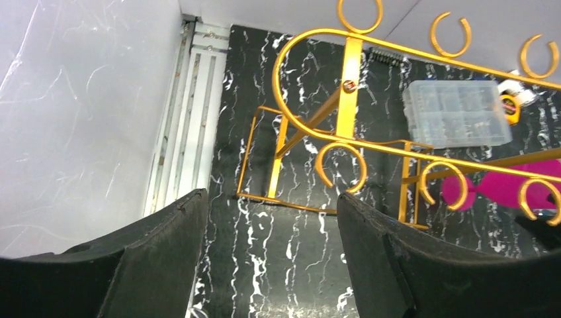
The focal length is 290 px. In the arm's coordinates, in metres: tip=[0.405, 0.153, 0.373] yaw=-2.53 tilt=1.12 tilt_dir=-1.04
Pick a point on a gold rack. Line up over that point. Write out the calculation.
Gold rack: at (341, 102)
Spot straight below the gripper: (235, 220)
Offset right in the image ≈ 0.052 m
Offset up in the image ≈ 0.067 m
Image right, in the arm's axes = (cos(yaw), sin(yaw)) = (cos(-2.53), sin(-2.53)) = (-0.819, -0.574)
Image up, in the arm's axes = (-sin(yaw), cos(yaw)) = (0.574, -0.819)
Move = offset right · image right + offset up · image up = 0.052 · (-0.819, -0.574) + 0.067 · (0.574, -0.819) = (-0.004, -0.085) m
New position = tip + move = (0.405, 0.153) + (-0.004, -0.085) = (0.401, 0.068) m
Length of the move = √((-0.004)² + (-0.085)²) = 0.085 m
Lined up to begin with (within 0.02 m)? 0.085 ≥ 0.02, so no
